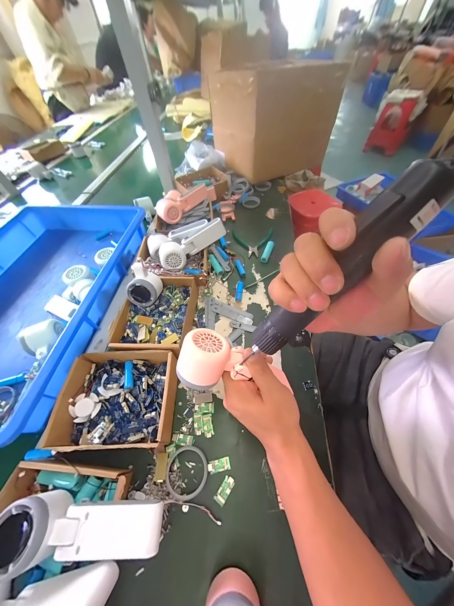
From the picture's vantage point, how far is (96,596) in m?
0.180

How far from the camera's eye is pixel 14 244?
564mm

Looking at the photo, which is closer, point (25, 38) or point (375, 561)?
point (375, 561)

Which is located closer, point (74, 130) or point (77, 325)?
point (77, 325)

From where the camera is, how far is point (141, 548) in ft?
0.680

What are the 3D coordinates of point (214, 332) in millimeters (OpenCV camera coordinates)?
(-16, 38, 260)

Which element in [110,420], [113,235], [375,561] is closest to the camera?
[375,561]

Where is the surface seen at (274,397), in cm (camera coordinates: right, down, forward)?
(5.6, 11.0, 23.3)

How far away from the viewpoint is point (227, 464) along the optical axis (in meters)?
0.291

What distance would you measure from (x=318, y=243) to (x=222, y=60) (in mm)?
2112

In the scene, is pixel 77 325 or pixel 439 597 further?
pixel 439 597

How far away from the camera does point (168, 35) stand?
4.460ft

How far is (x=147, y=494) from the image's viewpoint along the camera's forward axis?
277mm

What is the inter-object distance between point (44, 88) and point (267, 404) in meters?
2.481

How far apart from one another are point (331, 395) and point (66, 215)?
875 mm

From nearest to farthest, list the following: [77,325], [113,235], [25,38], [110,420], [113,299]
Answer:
[110,420], [77,325], [113,299], [113,235], [25,38]

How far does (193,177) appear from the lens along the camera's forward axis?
751 mm

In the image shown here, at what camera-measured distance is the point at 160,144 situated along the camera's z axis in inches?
24.30

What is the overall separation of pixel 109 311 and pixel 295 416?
16.86 inches

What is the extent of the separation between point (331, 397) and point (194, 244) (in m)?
0.475

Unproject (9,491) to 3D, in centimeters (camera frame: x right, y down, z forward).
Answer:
(-27.2, 23.6, 24.9)

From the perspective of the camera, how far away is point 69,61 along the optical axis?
139.7 centimetres

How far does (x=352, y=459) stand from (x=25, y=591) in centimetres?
48.2
